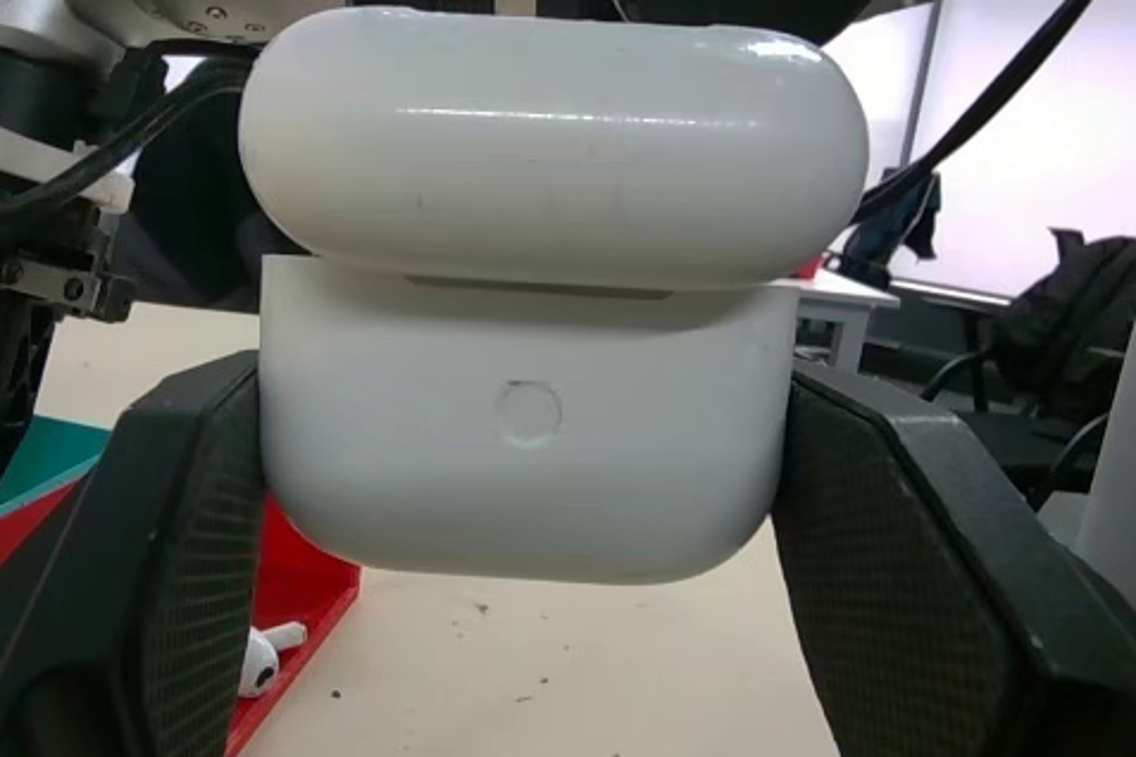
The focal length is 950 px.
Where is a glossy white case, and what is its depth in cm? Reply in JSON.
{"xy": [529, 310], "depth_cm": 8.5}
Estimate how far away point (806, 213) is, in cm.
7.6
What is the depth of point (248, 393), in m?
0.088
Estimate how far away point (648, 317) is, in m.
0.085
